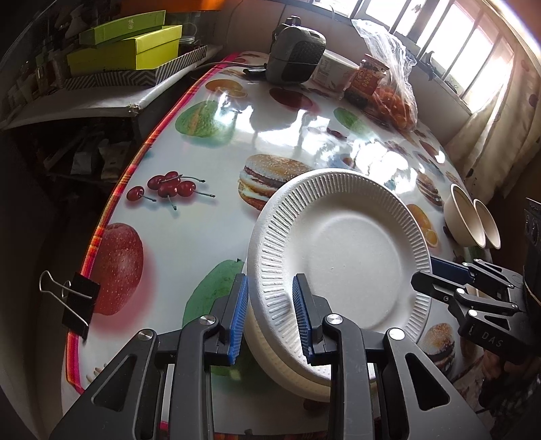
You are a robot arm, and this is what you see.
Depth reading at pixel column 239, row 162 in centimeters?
21.2
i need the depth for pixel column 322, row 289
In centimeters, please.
13.7
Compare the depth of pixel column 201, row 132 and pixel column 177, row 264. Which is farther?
pixel column 201, row 132
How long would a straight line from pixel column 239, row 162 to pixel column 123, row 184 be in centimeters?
12.5
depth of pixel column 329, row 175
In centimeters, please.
16.1
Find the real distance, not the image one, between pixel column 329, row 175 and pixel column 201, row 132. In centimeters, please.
16.0
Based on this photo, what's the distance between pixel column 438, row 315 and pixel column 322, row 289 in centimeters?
19.4
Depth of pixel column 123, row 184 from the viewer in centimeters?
16.7
